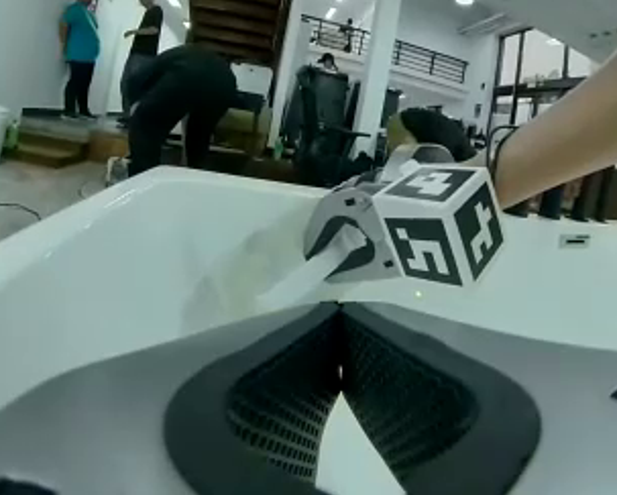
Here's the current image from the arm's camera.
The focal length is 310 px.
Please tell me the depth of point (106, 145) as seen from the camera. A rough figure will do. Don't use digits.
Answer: two hundred thirty-five centimetres
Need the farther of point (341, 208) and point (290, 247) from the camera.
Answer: point (290, 247)
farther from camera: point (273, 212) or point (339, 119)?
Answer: point (339, 119)
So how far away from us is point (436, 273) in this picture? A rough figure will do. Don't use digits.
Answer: twenty centimetres
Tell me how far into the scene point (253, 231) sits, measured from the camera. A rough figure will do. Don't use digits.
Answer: thirty-six centimetres
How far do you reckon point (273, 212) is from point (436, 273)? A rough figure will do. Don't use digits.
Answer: twenty-one centimetres
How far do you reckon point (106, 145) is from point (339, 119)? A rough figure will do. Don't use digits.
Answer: two hundred twenty-four centimetres
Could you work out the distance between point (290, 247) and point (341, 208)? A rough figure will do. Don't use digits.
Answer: eleven centimetres
